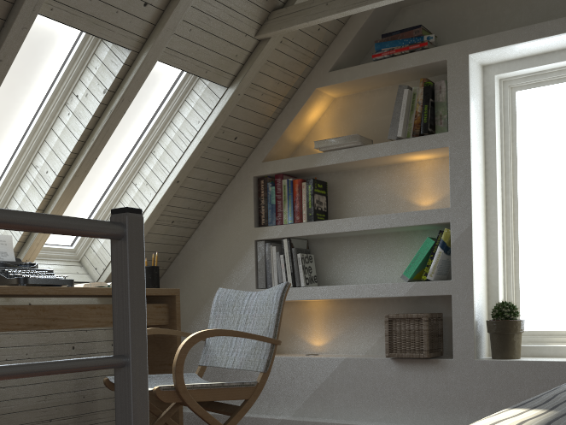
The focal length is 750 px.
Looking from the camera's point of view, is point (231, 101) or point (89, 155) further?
point (231, 101)

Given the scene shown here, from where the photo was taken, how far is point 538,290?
355 cm

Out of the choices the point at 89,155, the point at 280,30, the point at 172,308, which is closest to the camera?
the point at 89,155

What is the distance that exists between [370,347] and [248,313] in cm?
110

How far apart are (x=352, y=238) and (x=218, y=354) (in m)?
1.21

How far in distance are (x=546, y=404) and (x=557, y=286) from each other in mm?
1895

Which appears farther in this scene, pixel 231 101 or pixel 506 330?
pixel 231 101

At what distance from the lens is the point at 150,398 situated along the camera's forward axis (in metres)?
3.60

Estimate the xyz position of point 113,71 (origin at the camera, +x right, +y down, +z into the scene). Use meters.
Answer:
(-0.67, -0.55, 3.02)

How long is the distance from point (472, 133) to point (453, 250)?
514 millimetres

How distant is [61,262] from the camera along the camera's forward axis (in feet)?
12.5

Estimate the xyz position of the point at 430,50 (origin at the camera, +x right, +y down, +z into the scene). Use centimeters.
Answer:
(65, -71, 356)

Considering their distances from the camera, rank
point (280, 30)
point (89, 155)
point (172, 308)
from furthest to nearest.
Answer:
point (172, 308), point (280, 30), point (89, 155)

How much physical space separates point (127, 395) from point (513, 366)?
259 cm

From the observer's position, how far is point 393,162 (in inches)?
148

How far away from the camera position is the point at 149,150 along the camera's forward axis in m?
3.73

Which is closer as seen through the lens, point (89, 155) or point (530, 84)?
point (89, 155)

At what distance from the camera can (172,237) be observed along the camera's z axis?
13.3 feet

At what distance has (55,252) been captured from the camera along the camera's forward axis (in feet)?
12.4

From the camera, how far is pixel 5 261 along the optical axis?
122 inches

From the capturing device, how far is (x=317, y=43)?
3746 mm

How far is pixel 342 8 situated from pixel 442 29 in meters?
0.76

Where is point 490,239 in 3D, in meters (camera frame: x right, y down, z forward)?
(0.94, 0.13, 3.52)
